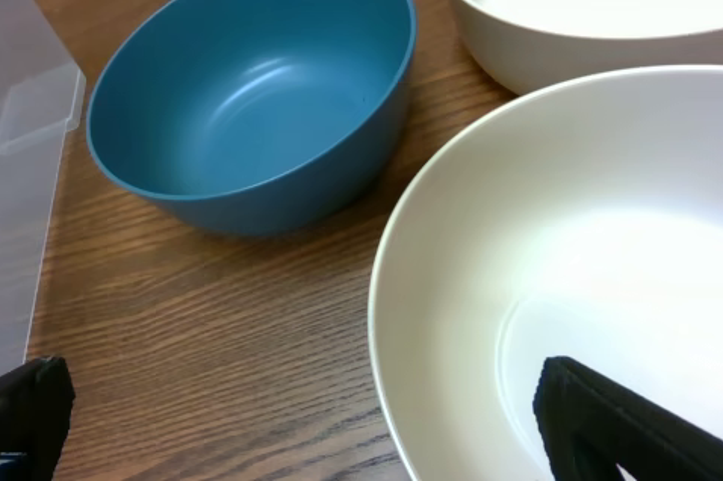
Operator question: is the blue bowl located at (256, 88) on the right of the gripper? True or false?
False.

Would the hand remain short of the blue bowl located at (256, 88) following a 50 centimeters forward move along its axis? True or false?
False.

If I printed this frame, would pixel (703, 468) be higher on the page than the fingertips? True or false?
False.

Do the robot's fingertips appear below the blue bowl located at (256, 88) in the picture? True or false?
True.

